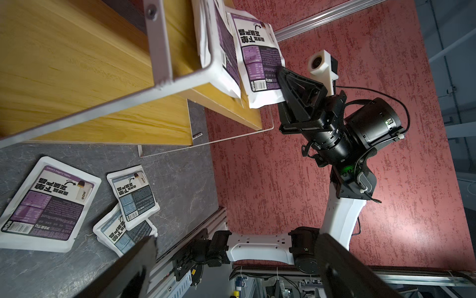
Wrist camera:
the bag at (42, 218) lateral offset from jaws = Left by 29.9 cm.
the bag at (42, 218) offset from the fingertips along pointing direction = 12.1 cm.
